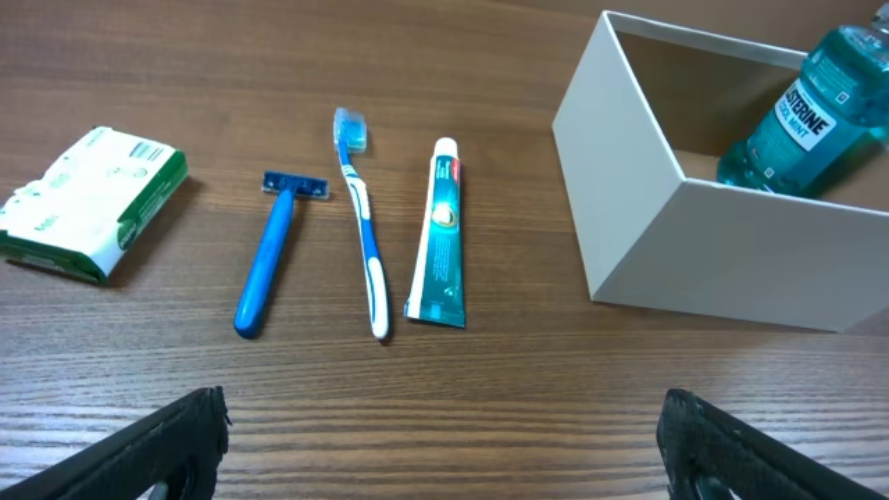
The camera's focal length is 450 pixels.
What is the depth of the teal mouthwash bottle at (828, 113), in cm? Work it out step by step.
Real size: about 5.6 cm
Edges: (793, 84), (858, 138)
Apparent size = sqrt((858 - 793)^2 + (138 - 84)^2) = 85 px
Depth = focal length * real size / apparent size = 450 * 5.6 / 85 = 29.6 cm
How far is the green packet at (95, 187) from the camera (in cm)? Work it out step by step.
Real size: about 8.6 cm
Edges: (37, 266), (135, 136)
Apparent size = sqrt((135 - 37)^2 + (266 - 136)^2) = 163 px
Depth = focal length * real size / apparent size = 450 * 8.6 / 163 = 23.7 cm
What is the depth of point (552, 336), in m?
0.264
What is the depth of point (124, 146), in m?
0.257
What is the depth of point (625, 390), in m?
0.251
